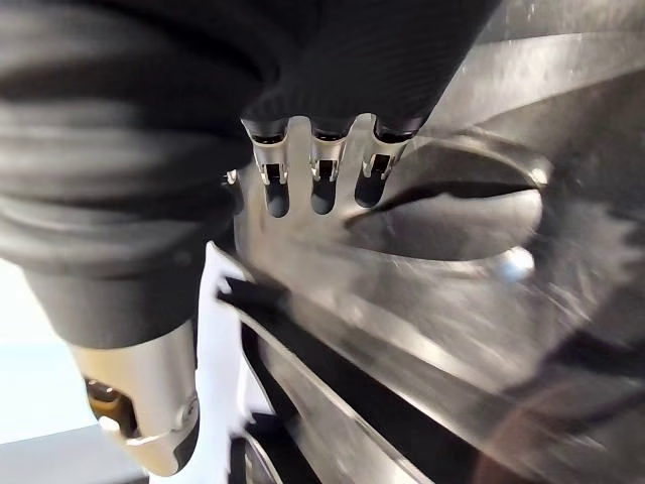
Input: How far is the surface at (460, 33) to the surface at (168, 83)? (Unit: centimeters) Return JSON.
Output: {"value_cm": 5.4}
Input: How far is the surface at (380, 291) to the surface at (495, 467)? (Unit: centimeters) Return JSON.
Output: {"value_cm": 9.7}
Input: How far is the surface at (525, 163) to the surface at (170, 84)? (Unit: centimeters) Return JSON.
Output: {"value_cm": 14.3}
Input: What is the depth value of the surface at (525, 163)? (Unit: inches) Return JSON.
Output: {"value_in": 5.3}
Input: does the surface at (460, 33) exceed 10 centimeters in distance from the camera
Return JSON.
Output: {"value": false}
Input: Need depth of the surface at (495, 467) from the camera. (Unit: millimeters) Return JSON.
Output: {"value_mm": 136}
